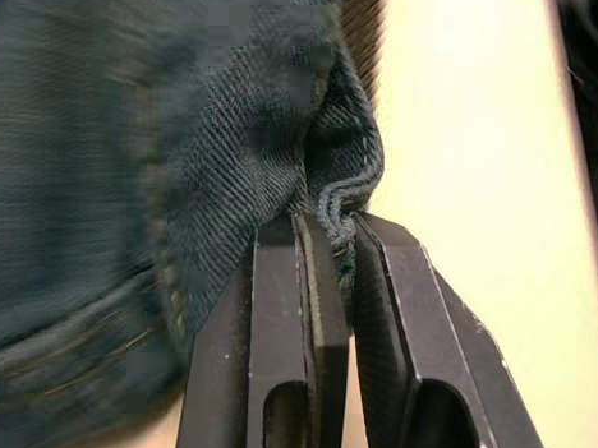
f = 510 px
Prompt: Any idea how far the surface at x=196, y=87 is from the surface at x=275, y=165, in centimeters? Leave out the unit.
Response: 2.2

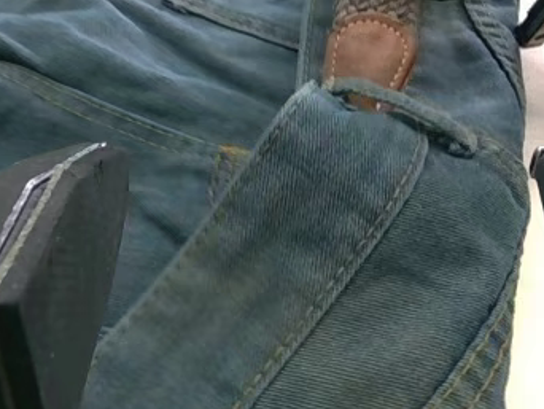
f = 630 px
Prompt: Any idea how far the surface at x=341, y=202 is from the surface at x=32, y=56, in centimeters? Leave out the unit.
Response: 14.3

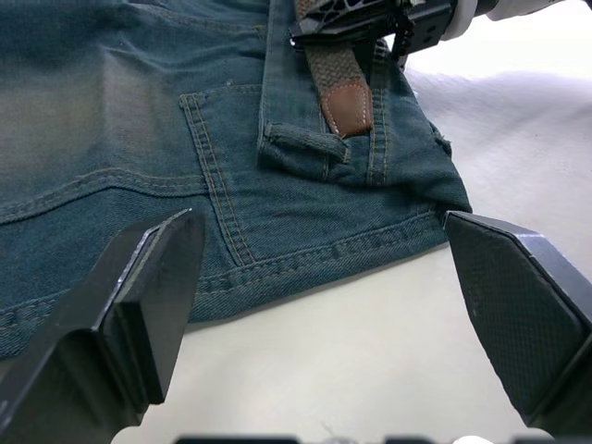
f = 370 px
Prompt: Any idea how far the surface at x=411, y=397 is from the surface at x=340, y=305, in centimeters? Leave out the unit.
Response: 4.6

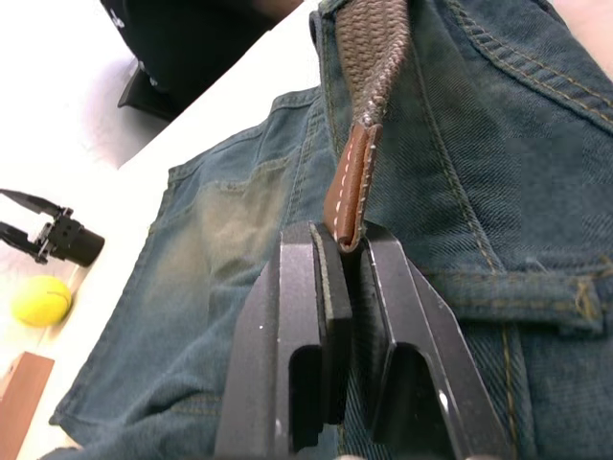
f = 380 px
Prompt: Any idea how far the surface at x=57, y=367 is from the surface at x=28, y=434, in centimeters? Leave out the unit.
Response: 6.5

